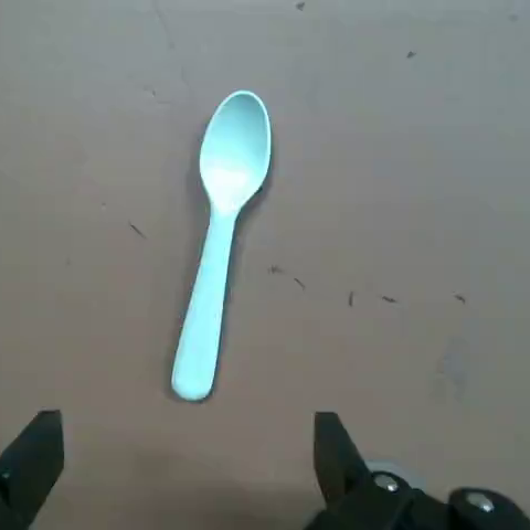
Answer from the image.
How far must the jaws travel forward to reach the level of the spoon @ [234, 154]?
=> 63 mm
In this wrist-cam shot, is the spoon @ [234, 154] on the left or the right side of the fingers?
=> Right
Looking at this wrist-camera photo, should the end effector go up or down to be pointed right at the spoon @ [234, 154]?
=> Up
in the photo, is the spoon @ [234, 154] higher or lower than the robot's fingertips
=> Higher
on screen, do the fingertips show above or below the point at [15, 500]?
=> Above
